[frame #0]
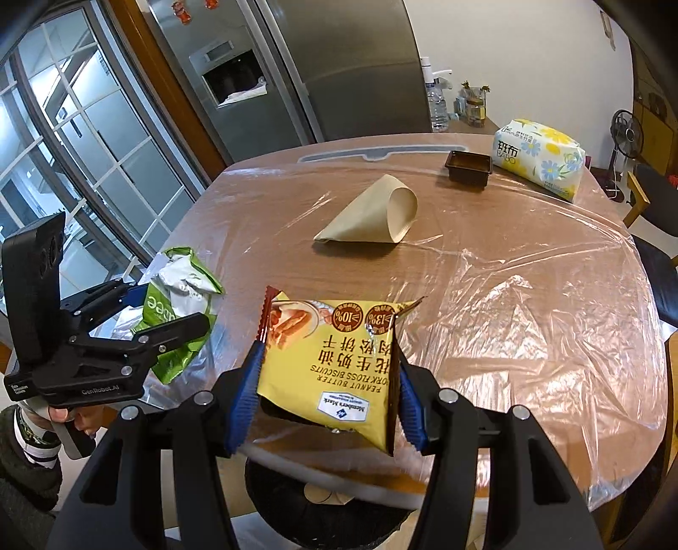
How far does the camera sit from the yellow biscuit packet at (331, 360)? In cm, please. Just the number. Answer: 10.3
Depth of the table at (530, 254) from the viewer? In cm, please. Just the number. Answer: 18.3
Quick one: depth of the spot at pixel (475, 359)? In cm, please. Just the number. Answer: 15.2
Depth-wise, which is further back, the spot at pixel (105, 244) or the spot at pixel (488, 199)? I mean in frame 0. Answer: spot at pixel (105, 244)
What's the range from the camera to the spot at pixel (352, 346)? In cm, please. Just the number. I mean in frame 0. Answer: 10.4
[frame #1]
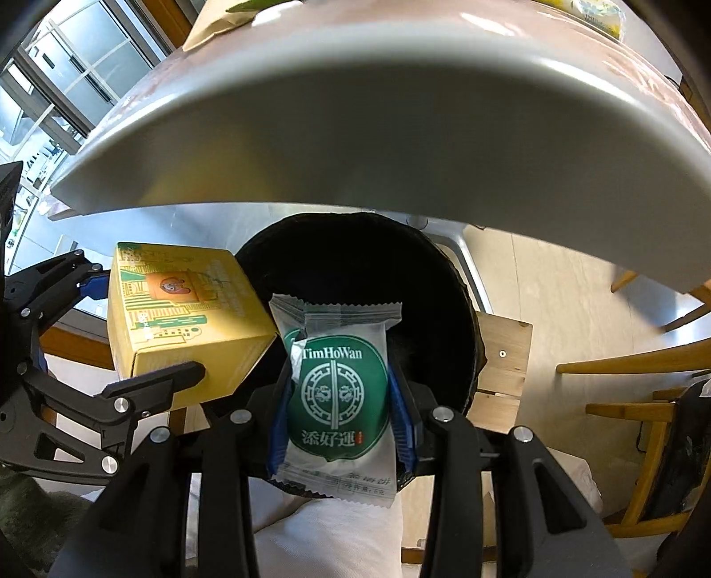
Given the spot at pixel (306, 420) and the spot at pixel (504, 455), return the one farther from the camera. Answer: spot at pixel (306, 420)
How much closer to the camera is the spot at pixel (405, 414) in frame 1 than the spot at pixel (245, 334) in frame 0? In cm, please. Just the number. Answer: 14.3
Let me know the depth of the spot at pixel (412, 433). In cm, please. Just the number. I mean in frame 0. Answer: 7.3
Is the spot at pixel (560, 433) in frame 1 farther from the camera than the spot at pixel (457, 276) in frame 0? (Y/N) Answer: Y
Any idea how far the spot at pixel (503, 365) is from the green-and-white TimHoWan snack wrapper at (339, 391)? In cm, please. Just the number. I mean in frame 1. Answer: 37.6
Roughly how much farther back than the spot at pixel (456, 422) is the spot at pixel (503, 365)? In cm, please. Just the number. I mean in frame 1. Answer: 29.5
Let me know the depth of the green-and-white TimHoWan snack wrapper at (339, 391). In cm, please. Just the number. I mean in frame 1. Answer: 9.3
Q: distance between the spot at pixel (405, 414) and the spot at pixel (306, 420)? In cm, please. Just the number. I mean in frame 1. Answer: 3.5
